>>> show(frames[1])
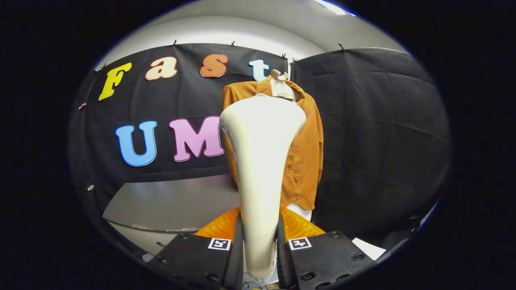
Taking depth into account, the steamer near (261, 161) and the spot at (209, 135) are 32.5in apart.
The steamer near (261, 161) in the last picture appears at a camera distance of 4.1in.
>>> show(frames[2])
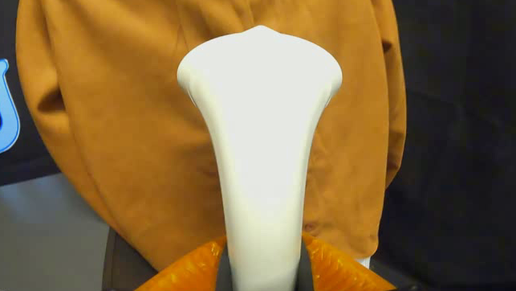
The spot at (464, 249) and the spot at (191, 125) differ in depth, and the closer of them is the spot at (191, 125).
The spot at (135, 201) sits 9.4in from the camera.
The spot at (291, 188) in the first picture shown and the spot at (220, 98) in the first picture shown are 31.5in apart.
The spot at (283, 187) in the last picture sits 4.5in from the camera.
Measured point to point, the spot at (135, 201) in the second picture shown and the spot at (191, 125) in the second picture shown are 4.2in apart.
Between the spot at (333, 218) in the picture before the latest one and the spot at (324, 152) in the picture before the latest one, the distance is 25.7in.
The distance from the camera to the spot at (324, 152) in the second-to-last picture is 38.3in.
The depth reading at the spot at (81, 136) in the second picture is 8.1in.
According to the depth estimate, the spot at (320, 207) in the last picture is 12.4in from the camera.
